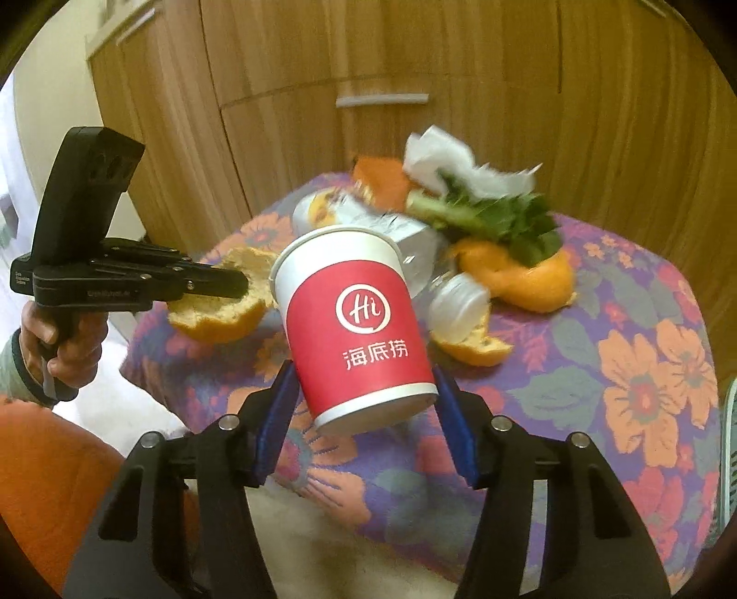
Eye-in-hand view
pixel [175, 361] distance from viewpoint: 20 cm
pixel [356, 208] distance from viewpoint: 21 cm
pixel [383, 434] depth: 15 cm
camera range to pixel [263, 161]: 46 cm
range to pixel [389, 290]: 11 cm
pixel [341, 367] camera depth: 10 cm
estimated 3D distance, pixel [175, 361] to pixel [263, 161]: 41 cm
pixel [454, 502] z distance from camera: 11 cm
